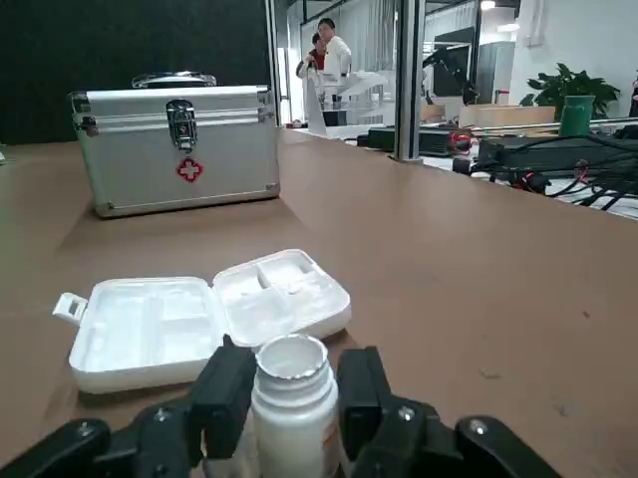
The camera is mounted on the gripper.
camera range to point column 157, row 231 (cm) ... 45.5
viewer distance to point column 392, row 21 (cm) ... 521.0
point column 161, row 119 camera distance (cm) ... 48.4
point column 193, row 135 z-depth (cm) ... 49.8
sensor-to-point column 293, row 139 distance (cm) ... 134.5
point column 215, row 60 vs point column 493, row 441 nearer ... point column 493, row 441
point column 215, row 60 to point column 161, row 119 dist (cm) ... 134.6
